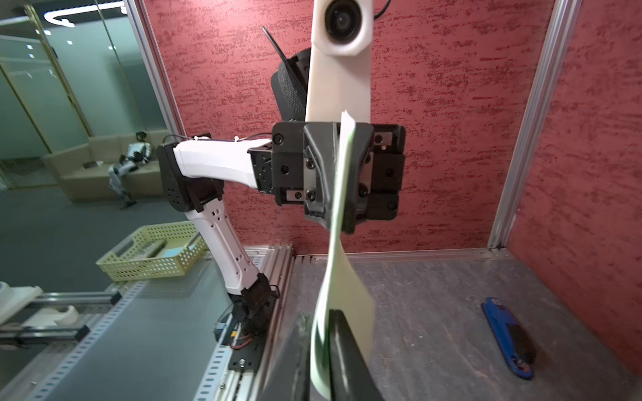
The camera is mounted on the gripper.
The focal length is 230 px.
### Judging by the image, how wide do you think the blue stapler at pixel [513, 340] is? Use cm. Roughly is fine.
6 centimetres

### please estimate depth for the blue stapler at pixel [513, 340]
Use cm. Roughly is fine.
45 centimetres

